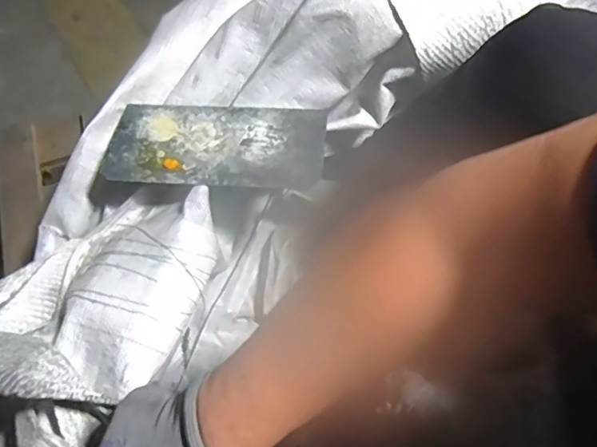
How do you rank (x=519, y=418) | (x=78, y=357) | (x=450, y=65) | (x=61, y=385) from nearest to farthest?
(x=61, y=385)
(x=78, y=357)
(x=450, y=65)
(x=519, y=418)

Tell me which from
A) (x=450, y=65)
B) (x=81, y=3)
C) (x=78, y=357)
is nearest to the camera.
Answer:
(x=78, y=357)

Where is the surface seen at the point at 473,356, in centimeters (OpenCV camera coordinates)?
(22.1, 16.8, 66.6)

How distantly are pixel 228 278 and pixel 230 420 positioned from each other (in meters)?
0.425

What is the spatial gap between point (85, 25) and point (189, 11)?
374mm

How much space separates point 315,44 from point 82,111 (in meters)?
0.493

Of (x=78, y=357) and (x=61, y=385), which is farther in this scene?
(x=78, y=357)

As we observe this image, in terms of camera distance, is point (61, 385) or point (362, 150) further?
point (362, 150)

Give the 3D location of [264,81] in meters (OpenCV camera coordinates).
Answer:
(-0.038, -0.161, 0.597)

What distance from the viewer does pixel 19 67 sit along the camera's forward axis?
2.944 ft

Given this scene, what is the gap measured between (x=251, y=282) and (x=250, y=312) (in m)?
0.040

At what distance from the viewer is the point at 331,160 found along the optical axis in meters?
0.660

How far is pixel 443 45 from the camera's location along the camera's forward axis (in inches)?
20.46

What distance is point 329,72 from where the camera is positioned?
22.67 inches

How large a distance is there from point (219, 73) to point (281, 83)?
7.6 centimetres

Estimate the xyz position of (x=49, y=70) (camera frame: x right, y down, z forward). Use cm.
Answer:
(-42.3, -26.0, 90.0)

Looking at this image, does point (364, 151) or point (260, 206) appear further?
point (260, 206)

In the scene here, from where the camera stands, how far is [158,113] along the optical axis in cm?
60.9

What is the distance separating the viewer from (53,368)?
42.6 centimetres

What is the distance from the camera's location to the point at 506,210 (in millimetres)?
218

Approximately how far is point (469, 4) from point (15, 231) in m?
0.651

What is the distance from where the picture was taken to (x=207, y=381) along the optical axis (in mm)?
325

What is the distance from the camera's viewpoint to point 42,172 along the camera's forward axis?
0.790 metres
